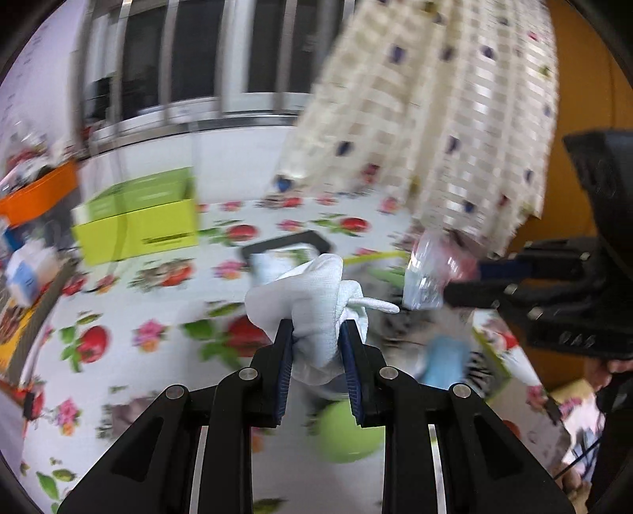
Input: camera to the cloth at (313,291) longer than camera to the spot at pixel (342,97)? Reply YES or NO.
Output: NO.
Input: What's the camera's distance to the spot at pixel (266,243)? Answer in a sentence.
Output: It's about 43.0cm away.
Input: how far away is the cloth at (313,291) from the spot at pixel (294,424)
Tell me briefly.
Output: About 16.9cm, straight-line.
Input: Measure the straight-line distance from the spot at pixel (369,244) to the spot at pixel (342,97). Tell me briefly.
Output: ~34.8cm
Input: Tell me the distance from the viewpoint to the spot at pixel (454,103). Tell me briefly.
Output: Roughly 44.0cm.
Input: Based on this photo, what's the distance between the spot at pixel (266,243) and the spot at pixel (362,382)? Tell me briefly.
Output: Roughly 37.7cm.
